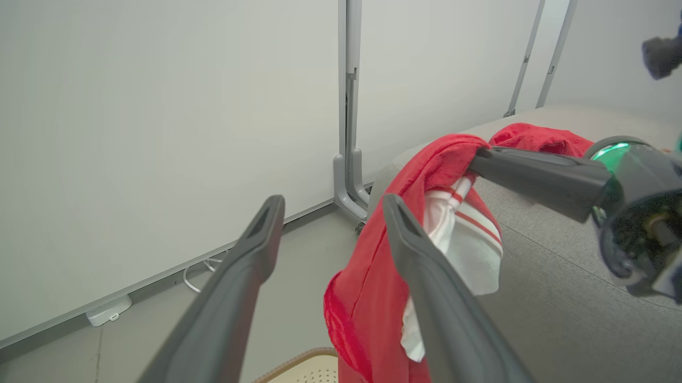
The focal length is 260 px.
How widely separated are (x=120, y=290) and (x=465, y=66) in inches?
53.44

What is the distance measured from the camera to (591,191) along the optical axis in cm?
10.9

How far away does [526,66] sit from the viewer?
1.281m

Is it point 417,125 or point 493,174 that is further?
point 417,125

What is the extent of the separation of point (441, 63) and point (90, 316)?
1.306 m

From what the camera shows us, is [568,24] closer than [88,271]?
No

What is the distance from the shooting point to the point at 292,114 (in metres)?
0.700

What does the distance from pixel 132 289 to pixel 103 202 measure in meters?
0.252

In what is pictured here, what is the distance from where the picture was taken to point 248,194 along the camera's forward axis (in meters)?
0.719

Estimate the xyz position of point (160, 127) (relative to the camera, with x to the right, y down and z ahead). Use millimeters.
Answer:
(-377, -118, 529)

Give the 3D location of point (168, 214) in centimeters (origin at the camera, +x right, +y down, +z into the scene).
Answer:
(-41.3, 7.3, 61.0)

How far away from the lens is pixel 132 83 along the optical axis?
1.553ft

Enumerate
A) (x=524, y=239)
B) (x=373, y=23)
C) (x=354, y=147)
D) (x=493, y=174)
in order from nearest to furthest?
(x=493, y=174) < (x=524, y=239) < (x=373, y=23) < (x=354, y=147)

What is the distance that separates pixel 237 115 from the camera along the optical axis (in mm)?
615

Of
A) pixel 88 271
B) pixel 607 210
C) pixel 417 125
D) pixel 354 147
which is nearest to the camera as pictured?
pixel 607 210

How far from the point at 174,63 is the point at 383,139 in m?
0.676

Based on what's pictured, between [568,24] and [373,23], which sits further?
[568,24]

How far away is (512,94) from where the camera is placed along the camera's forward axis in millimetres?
1385

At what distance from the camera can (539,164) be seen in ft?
0.414

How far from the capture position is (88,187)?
49.3 centimetres

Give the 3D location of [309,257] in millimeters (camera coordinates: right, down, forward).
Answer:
(-98, 228, 804)

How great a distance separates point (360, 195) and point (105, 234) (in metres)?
0.721

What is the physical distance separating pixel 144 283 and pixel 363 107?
0.790 m
